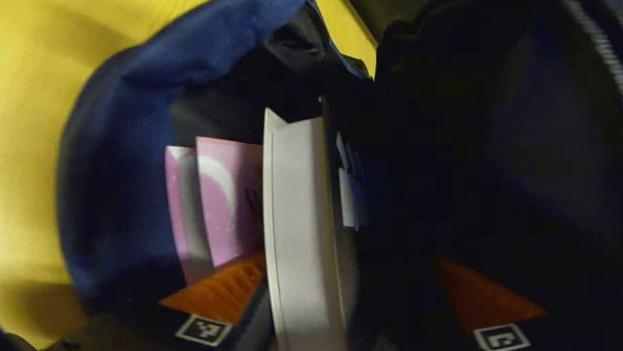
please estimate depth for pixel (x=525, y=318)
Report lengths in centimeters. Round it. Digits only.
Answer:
6
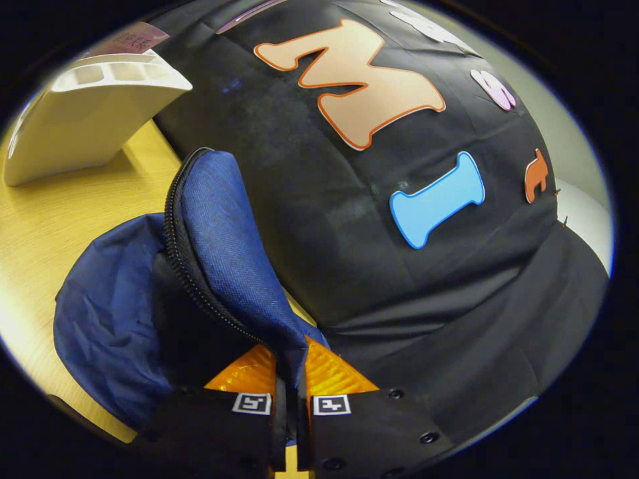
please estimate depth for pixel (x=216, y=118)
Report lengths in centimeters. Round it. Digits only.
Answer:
37
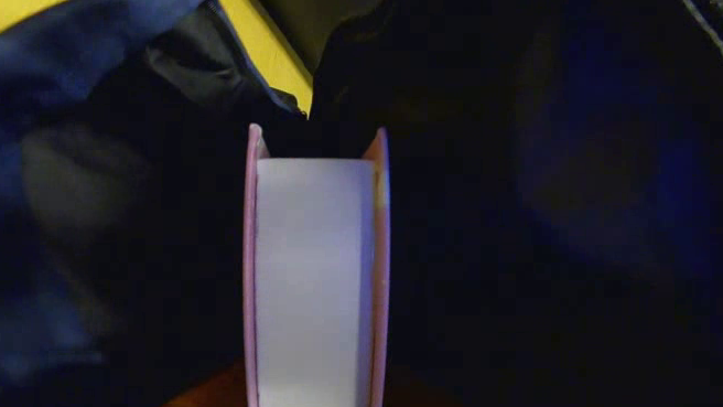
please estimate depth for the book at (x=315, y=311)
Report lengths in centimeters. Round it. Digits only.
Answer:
8
